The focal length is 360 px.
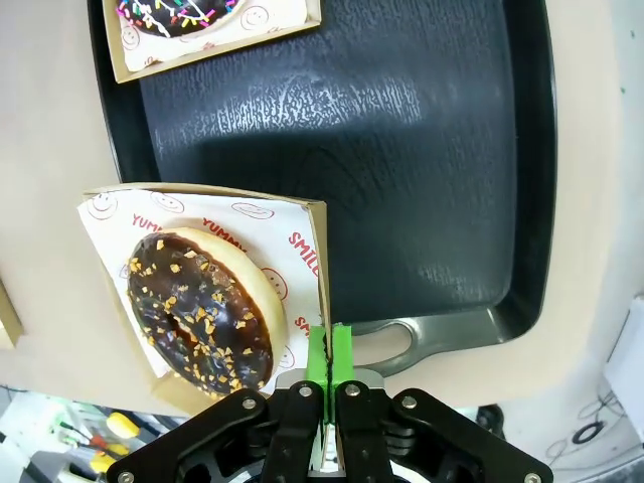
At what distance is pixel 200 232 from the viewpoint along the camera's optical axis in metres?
0.140

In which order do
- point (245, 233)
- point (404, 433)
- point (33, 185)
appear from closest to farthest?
1. point (404, 433)
2. point (245, 233)
3. point (33, 185)

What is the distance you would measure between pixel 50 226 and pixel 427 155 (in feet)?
1.083

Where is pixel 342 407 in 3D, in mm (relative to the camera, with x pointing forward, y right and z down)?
(95, 5, 43)

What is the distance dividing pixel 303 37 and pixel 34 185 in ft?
0.891

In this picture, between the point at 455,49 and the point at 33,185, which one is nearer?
the point at 455,49

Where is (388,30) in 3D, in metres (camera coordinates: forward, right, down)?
(0.191, 0.040, -0.133)

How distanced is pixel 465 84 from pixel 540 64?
0.052m

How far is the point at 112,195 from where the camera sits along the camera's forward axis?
14.5 cm

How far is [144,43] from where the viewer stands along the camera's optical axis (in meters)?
0.176

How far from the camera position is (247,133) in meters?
0.225

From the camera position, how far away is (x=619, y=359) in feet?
4.367

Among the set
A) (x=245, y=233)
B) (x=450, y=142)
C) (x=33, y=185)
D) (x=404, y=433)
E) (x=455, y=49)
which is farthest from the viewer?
(x=33, y=185)

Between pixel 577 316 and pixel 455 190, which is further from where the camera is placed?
pixel 577 316

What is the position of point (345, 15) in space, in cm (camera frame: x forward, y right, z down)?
(18.9, 1.4, -14.2)

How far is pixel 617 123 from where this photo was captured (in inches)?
7.81

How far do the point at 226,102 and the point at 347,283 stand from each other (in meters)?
0.153

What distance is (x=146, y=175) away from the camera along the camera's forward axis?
0.235 meters

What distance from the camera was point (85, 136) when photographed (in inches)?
9.32

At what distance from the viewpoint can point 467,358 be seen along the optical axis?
0.296 metres

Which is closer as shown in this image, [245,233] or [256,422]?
[256,422]

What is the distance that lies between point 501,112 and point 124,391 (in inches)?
18.16

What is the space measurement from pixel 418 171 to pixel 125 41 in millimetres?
207
